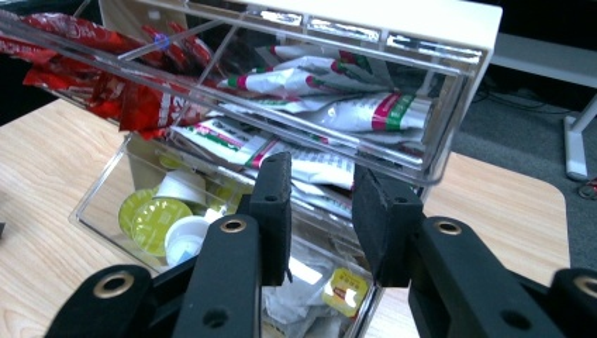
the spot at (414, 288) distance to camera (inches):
2.9
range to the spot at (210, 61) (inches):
6.8
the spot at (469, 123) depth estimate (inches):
61.9
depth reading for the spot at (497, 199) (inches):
15.6
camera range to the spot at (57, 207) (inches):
15.2
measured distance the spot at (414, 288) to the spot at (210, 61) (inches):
6.1
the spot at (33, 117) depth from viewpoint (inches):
20.4
